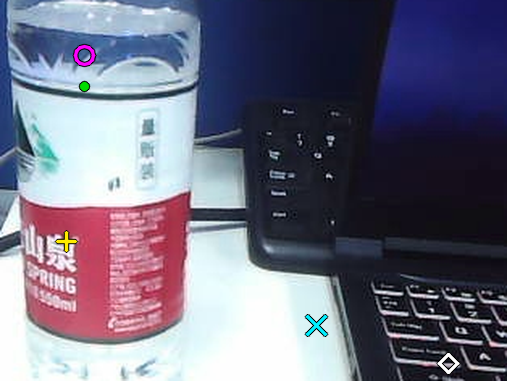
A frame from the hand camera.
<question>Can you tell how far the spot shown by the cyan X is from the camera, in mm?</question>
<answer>Around 346 millimeters.</answer>
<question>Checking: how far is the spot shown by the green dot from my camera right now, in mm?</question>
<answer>Around 223 millimeters.</answer>
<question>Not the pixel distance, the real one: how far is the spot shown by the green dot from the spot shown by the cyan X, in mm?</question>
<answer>Around 176 millimeters.</answer>
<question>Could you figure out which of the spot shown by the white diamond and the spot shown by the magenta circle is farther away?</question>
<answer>The spot shown by the white diamond.</answer>
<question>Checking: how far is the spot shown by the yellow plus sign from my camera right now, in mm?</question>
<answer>Around 242 millimeters.</answer>
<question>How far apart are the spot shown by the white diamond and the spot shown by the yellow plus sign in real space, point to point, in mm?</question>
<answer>Around 162 millimeters.</answer>
